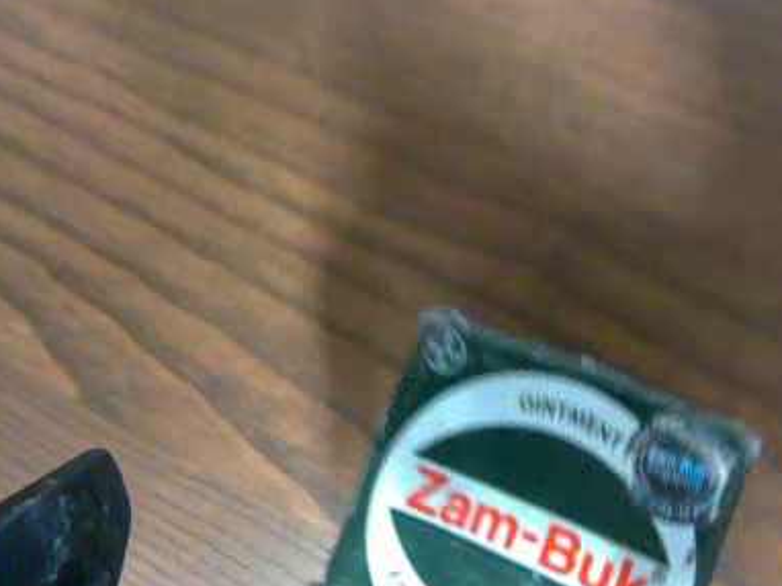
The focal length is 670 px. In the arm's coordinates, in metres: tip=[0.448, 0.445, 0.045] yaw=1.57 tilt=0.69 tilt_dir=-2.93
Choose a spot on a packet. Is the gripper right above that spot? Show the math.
Packet: at (553, 488)
Spot straight below the gripper: (465, 479)
Offset right in the image ≈ 0.015 m
Offset up in the image ≈ -0.001 m
Image right, in the arm's axes = (cos(yaw), sin(yaw)) = (cos(1.57), sin(1.57)) = (0.001, 1.000)
Image up, in the arm's axes = (-sin(yaw), cos(yaw)) = (-1.000, 0.001)
Move = offset right × image right + offset up × image up = 0.015 × (0.001, 1.000) + (-0.001) × (-1.000, 0.001) = (0.001, 0.015) m
Goal = tip + move = (0.448, 0.445) + (0.001, 0.015) = (0.449, 0.460) m
Length of the move = √(0.001² + 0.015²) = 0.015 m
Lined up (within 0.02 m)? 0.015 < 0.02, so yes
